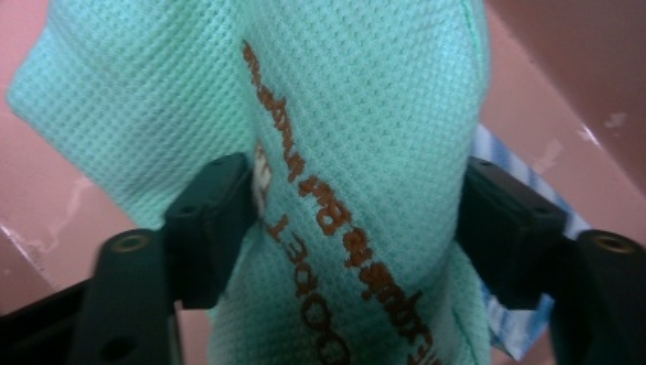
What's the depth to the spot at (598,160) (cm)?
Close to 11.0 cm.

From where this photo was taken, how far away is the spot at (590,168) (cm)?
I'd say 11.1 cm.

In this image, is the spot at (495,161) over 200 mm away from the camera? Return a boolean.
False

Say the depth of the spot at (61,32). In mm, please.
It's about 82 mm away.

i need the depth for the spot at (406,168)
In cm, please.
6.6 cm from the camera.

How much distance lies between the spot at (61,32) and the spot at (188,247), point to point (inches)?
That's roughly 2.6 in.

